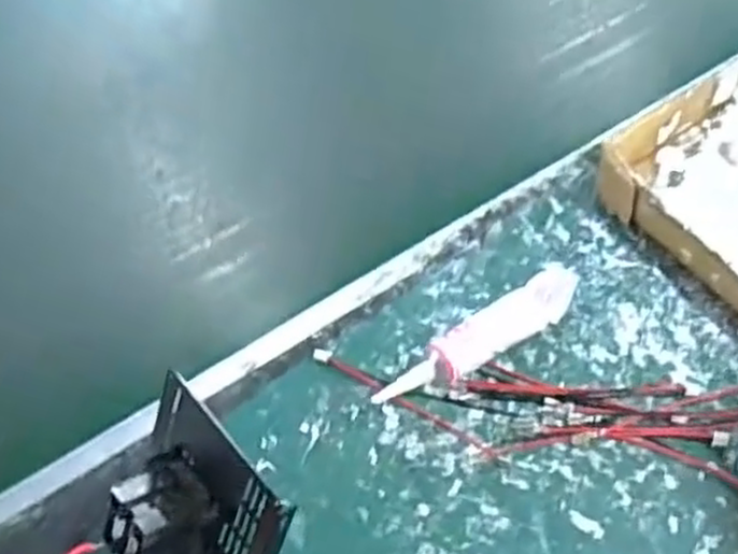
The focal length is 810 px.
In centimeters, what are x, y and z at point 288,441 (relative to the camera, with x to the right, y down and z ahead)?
(-4.2, 8.9, 44.3)

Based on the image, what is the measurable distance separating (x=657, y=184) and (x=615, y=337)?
116 millimetres

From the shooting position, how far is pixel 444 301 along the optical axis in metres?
0.480

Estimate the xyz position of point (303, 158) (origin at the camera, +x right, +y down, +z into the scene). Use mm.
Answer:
(-103, -196, 1416)

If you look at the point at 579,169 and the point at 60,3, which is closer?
the point at 579,169

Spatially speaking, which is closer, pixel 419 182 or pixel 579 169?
pixel 579 169

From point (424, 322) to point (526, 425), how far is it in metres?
0.088

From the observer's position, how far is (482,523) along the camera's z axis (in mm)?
401

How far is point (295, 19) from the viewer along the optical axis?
1.331 metres

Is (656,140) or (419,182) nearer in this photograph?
(656,140)

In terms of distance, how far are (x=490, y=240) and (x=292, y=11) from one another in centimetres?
92.7

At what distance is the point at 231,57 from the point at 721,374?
3.485ft

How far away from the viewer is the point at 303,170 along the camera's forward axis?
4.689 ft

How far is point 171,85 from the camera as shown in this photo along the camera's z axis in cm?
126.7

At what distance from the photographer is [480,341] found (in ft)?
1.438

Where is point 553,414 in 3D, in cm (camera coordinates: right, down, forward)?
(9.9, 7.4, 42.3)

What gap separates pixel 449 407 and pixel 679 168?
22.0 centimetres

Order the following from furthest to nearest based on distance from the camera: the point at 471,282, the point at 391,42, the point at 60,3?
1. the point at 391,42
2. the point at 60,3
3. the point at 471,282

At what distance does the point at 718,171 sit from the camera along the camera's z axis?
502 mm

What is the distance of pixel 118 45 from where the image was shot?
120.8 cm

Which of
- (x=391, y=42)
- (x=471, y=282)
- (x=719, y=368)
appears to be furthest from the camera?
(x=391, y=42)

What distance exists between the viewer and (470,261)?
0.494 meters
